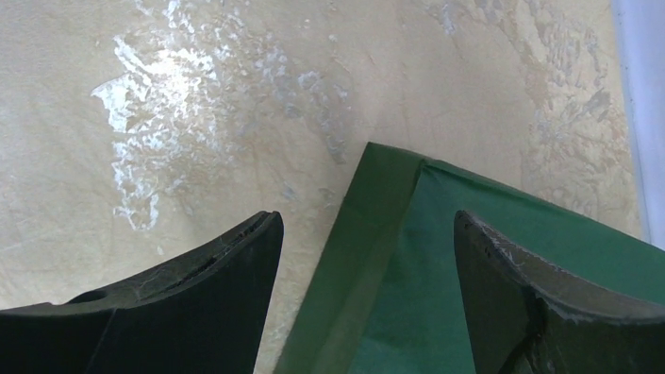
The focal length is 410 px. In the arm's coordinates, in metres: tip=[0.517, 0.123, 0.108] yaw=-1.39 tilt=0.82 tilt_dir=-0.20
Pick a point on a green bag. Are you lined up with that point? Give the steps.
Green bag: pixel (379, 322)
Spot straight below the gripper: (313, 178)
Error right in the picture ≈ 0.010 m
Error up in the picture ≈ -0.048 m
Picture right, in the arm's axes = (cos(yaw), sin(yaw)) = (cos(-1.39), sin(-1.39)) = (0.180, -0.984)
Picture up, in the arm's axes = (-sin(yaw), cos(yaw)) = (0.984, 0.180)
Move = error right * picture right + error up * picture up = 0.010 * (0.180, -0.984) + (-0.048) * (0.984, 0.180) = (-0.045, -0.018) m
Target = tip + move = (0.517, 0.123) + (-0.045, -0.018) = (0.472, 0.105) m
Distance to move = sqrt((-0.045)^2 + (-0.018)^2) = 0.048 m
Lined up (within 0.02 m)? 0.048 >= 0.02, so no
